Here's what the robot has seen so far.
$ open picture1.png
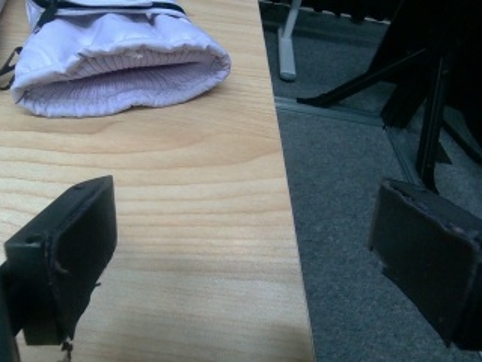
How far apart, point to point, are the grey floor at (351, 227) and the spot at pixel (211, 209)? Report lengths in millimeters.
907 mm
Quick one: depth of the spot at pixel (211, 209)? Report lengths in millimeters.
147 mm
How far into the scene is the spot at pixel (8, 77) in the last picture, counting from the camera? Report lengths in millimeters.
182 mm
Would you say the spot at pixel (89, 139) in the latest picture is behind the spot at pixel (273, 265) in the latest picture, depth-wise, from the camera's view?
Yes
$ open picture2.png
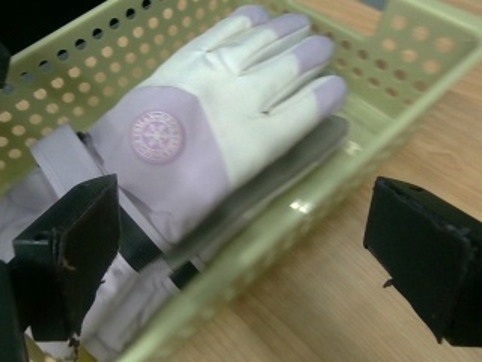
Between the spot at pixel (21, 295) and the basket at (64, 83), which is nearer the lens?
The spot at pixel (21, 295)
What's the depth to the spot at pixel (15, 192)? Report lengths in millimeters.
186 mm
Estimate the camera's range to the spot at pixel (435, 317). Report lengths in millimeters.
77 mm
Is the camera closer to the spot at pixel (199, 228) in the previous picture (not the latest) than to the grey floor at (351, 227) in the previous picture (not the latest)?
Yes
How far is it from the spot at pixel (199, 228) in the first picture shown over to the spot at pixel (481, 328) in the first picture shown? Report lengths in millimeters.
96 mm
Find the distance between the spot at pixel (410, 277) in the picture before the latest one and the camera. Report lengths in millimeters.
82 mm
